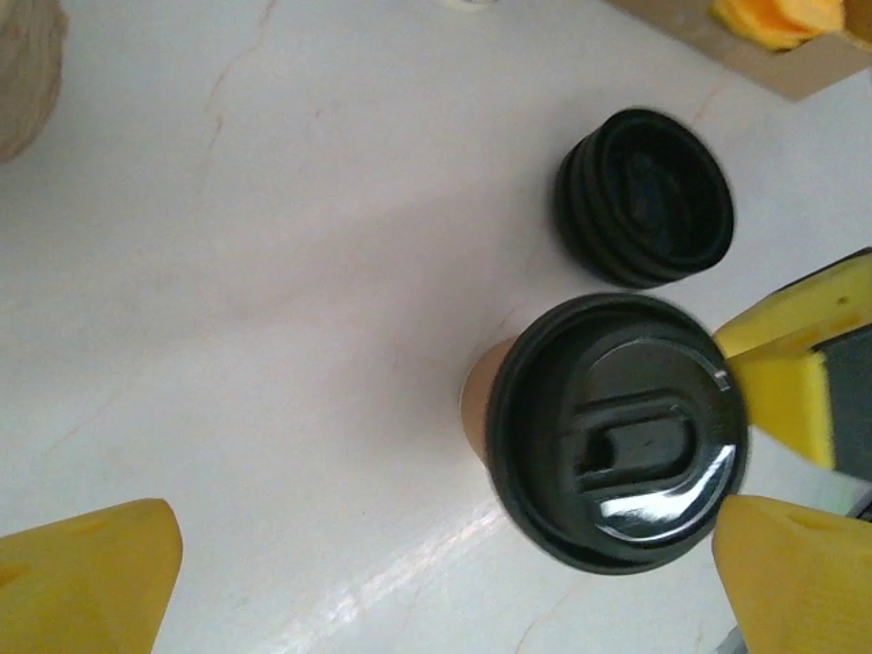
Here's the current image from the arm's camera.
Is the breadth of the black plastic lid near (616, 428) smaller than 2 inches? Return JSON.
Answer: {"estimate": false}
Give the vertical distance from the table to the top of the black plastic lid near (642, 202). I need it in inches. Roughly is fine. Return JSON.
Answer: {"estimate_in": 2}
